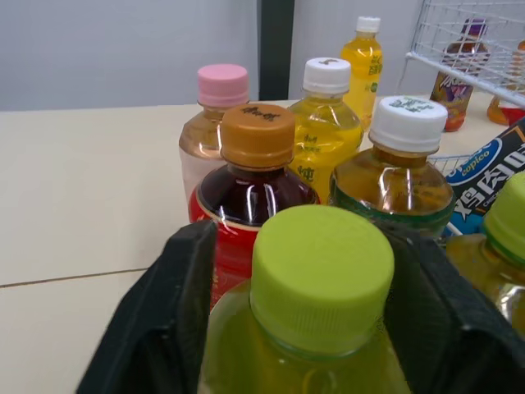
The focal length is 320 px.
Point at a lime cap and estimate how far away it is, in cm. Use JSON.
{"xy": [323, 262], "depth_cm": 7.2}
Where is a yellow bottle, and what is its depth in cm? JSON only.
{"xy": [363, 52], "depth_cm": 42.0}
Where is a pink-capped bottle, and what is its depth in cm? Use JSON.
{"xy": [223, 82], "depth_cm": 17.6}
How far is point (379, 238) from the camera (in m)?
0.079
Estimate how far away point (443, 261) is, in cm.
7.1
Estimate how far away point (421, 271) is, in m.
0.069
